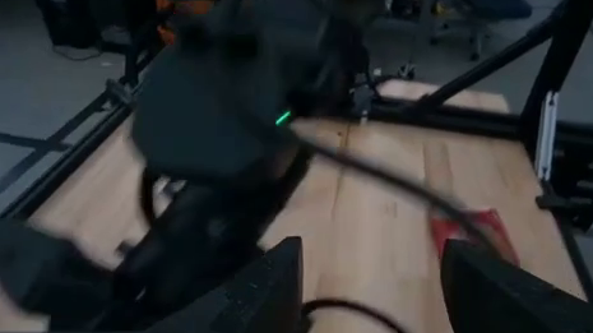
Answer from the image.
Is the surface at (x=8, y=245) or is the surface at (x=438, y=328) the farther one from the camera? Answer in a sentence.
=> Out of the surface at (x=8, y=245) and the surface at (x=438, y=328), the one further from the camera is the surface at (x=438, y=328).
Tell me how far it is between the surface at (x=91, y=96) and the surface at (x=448, y=109). Answer in cm. Answer in a sentence.
=> The straight-line distance between the surface at (x=91, y=96) and the surface at (x=448, y=109) is 228.4 cm.
which is deeper the surface at (x=86, y=257) or the surface at (x=401, y=23)
Answer in a sentence.
=> Depth comparison of the surface at (x=86, y=257) and the surface at (x=401, y=23): the farther is the surface at (x=401, y=23).
